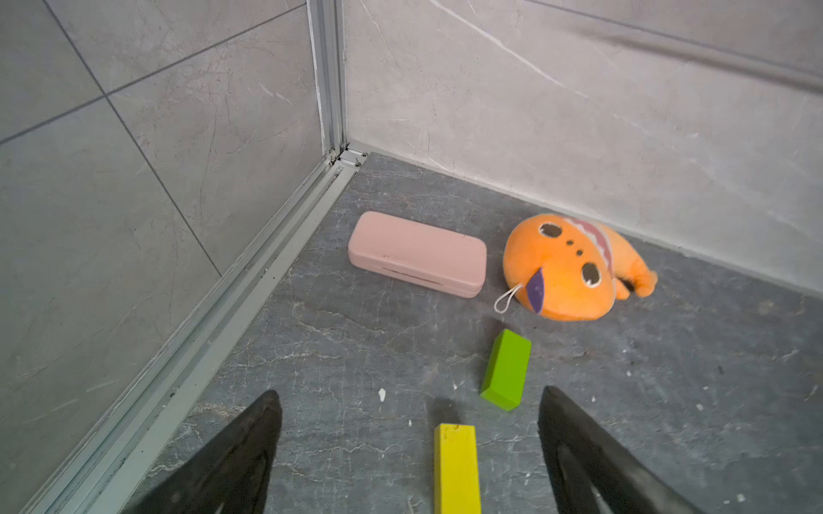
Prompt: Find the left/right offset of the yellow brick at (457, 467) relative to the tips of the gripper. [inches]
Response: Right by 1.4 inches

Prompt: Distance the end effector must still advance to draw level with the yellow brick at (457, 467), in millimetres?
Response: 61 millimetres

